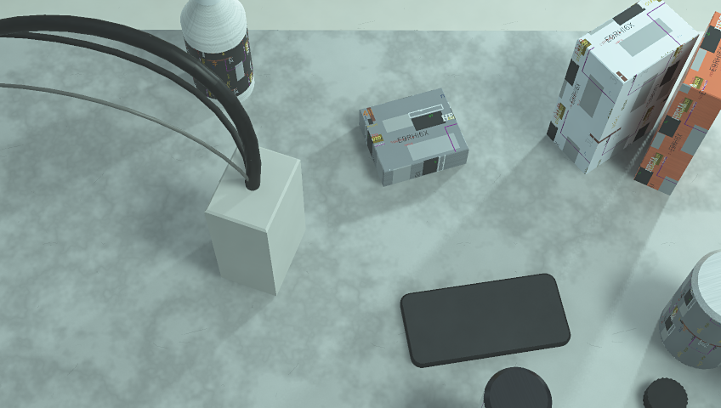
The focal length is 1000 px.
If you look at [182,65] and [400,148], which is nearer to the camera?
[182,65]

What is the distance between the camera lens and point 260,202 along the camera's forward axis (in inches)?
33.33

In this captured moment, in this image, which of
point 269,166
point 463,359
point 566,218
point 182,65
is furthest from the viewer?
point 566,218

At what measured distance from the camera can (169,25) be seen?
194.5cm

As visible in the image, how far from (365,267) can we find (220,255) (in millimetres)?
144

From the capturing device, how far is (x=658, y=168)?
0.985 m

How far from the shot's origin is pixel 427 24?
195.5 cm

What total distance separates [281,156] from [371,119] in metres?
0.174

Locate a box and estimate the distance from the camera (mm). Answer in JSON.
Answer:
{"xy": [412, 137], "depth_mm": 1007}

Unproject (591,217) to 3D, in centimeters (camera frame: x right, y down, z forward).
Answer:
(23.0, 1.3, 100.0)

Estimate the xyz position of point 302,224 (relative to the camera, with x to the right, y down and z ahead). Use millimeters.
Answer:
(-56, 20, 963)

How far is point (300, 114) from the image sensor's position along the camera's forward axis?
1.054m

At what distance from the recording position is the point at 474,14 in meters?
1.968

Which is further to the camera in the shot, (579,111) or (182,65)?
(579,111)

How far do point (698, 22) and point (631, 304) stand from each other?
3.870ft

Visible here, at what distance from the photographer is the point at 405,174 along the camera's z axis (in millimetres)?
1005

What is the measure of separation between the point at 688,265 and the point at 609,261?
0.252ft

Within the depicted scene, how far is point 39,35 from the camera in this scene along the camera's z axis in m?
0.884
